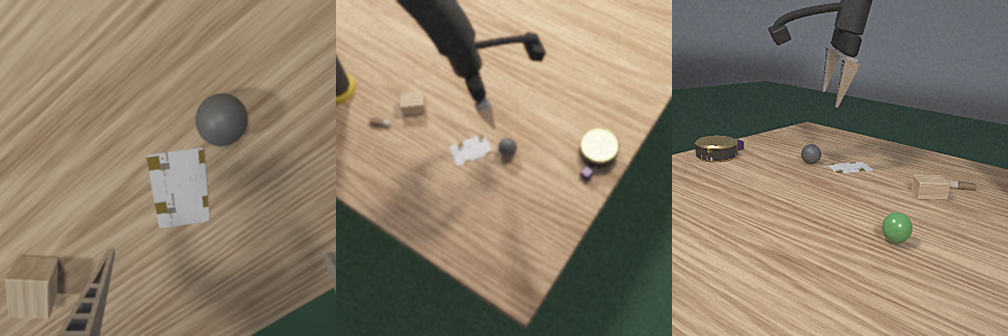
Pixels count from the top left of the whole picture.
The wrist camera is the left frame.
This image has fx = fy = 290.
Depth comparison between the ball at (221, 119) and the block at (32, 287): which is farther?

I think the block.

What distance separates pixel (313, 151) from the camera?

About 27.8 cm.

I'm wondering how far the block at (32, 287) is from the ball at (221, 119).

Looks like 24.3 cm.

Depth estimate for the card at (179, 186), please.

Maybe 28.7 cm.

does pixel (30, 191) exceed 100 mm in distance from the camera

Yes

